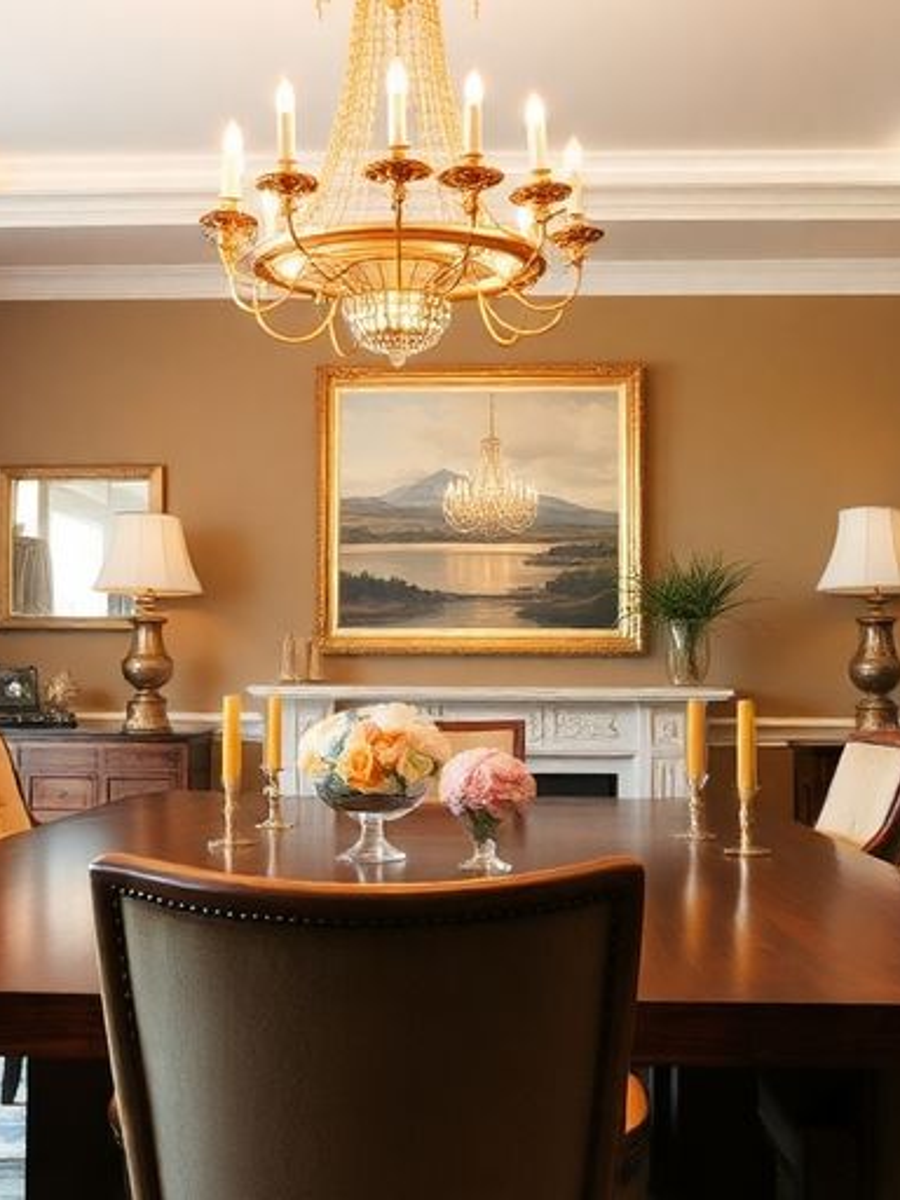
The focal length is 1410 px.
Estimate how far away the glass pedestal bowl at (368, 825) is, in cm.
232.8
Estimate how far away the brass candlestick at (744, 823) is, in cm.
251.2
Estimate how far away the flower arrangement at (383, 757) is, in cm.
227.9
